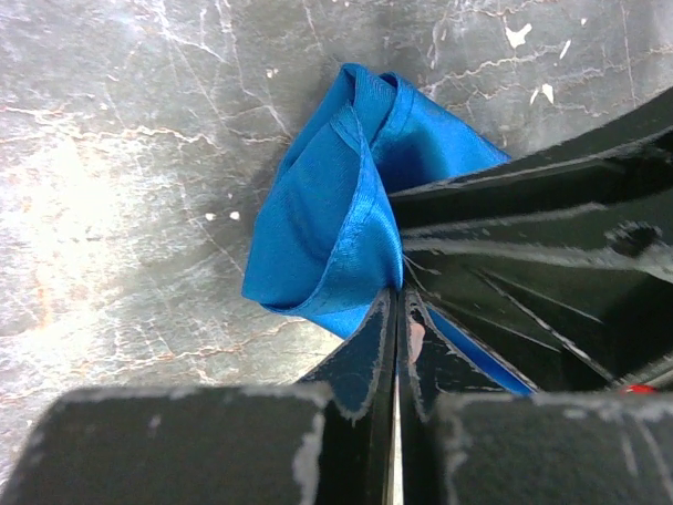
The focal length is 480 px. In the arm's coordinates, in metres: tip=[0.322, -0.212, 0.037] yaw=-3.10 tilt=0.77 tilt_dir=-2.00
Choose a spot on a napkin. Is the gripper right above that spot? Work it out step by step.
Napkin: pixel (329, 223)
Going straight down, the gripper lands at: (368, 277)
Gap right in the picture ≈ -0.021 m
Gap up in the picture ≈ 0.027 m
Picture right, in the arm's axes = (cos(yaw), sin(yaw)) = (cos(-3.10), sin(-3.10)) = (-0.999, -0.042)
Picture up, in the arm's axes = (-sin(yaw), cos(yaw)) = (0.042, -0.999)
Move = gap right · picture right + gap up · picture up = -0.021 · (-0.999, -0.042) + 0.027 · (0.042, -0.999) = (0.022, -0.026) m
Target = tip + move = (0.322, -0.212) + (0.022, -0.026) = (0.344, -0.238) m
Length of the move = √(0.022² + (-0.026)²) = 0.034 m
Lined up (within 0.02 m)? 0.034 ≥ 0.02, so no
